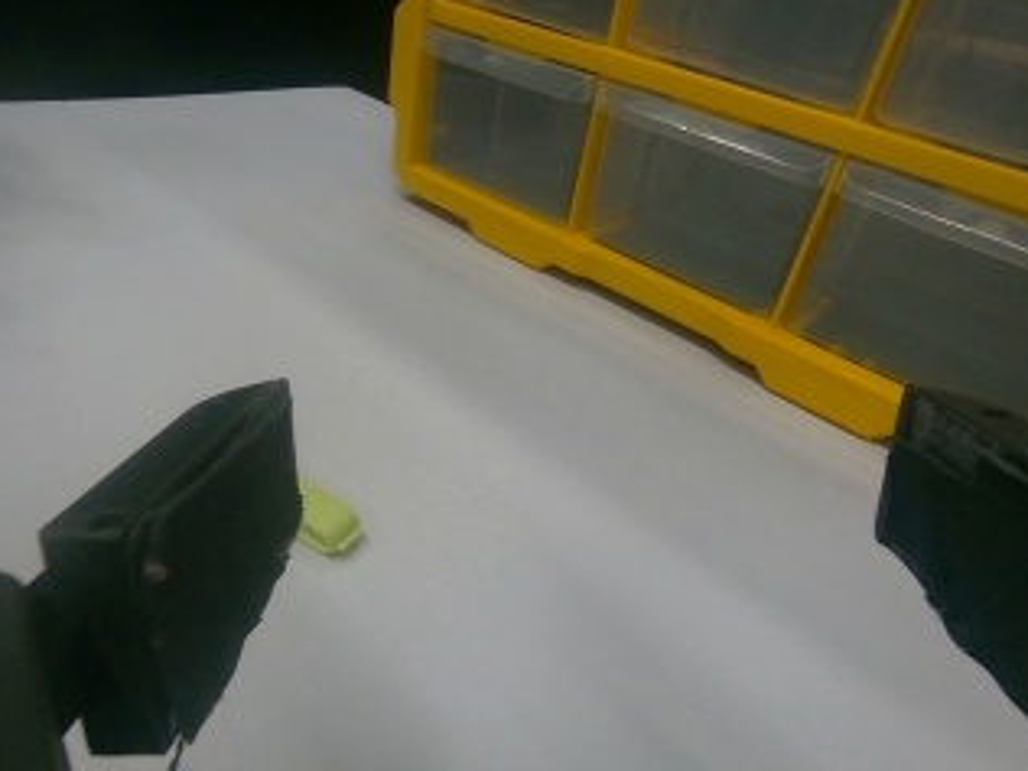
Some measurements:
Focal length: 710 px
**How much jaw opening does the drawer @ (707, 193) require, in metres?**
Around 0.104 m.

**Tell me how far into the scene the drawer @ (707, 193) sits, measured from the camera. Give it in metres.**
Around 0.330 m.

